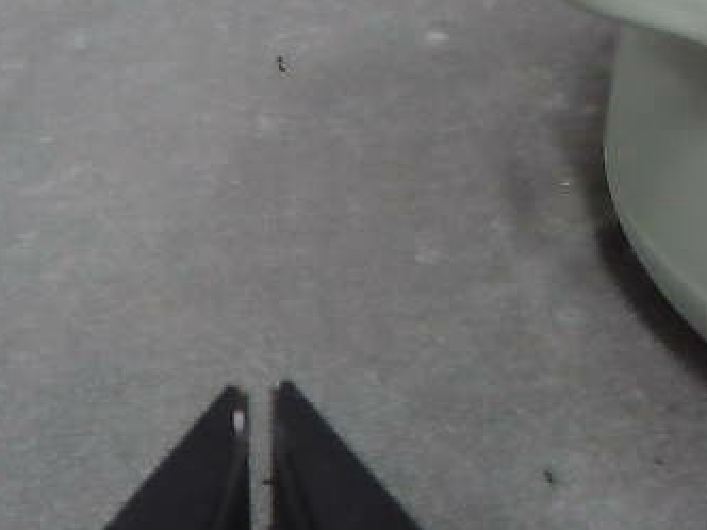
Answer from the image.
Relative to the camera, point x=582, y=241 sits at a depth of 33.9 cm.
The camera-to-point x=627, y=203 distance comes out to 29.1 cm.
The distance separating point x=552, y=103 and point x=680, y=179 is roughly 17.3 cm.
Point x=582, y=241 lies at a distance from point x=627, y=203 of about 4.9 cm.
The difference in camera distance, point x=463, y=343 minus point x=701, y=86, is 7.1 cm.
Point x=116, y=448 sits 27.7 cm from the camera.
